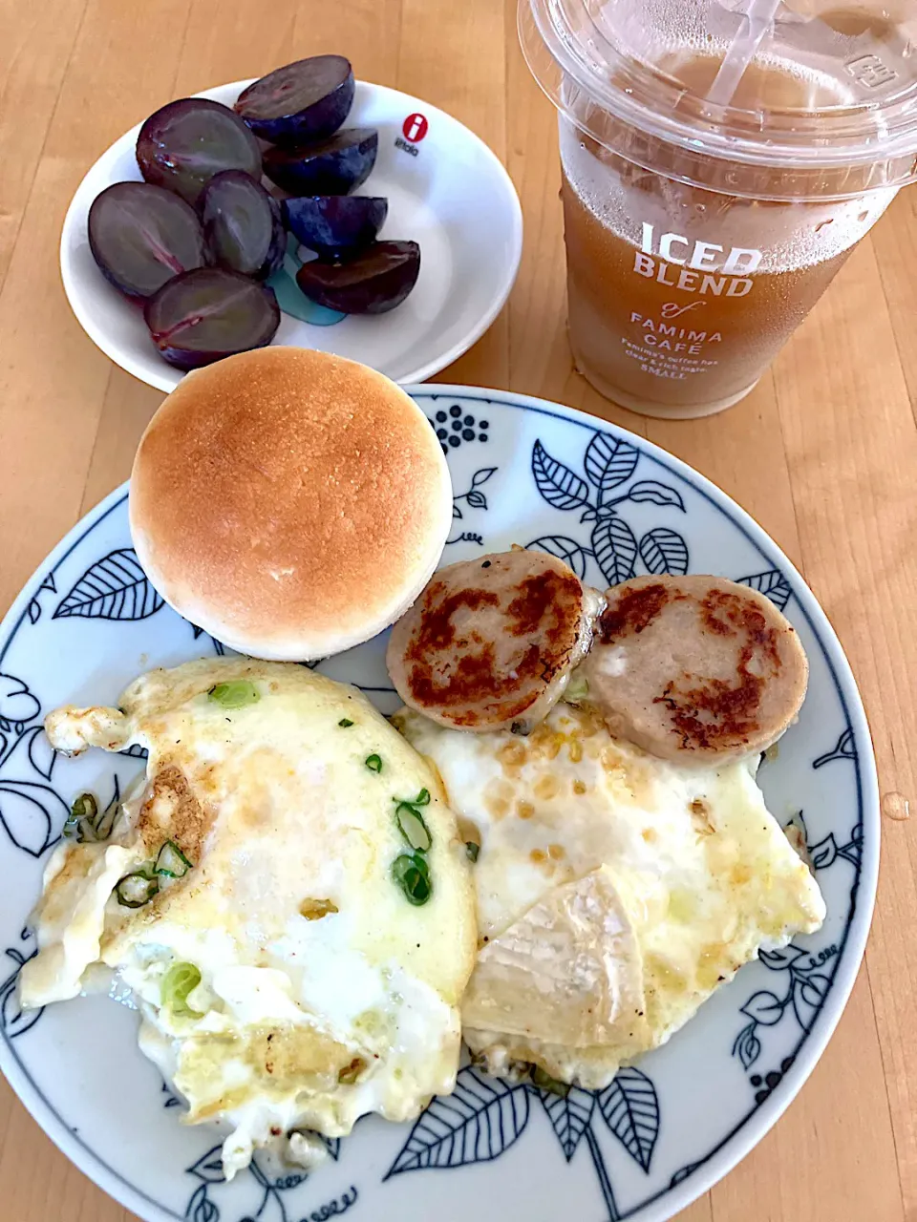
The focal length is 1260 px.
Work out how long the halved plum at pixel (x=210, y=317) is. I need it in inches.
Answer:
1.7 inches.
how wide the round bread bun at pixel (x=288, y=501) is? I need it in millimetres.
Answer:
87 millimetres.
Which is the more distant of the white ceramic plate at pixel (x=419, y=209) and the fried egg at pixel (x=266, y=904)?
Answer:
The white ceramic plate.
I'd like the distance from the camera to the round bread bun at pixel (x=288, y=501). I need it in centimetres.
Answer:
33.7 centimetres.
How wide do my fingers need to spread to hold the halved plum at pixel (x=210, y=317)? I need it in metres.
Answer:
0.030 metres.
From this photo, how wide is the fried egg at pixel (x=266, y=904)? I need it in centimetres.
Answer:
12.2 centimetres.
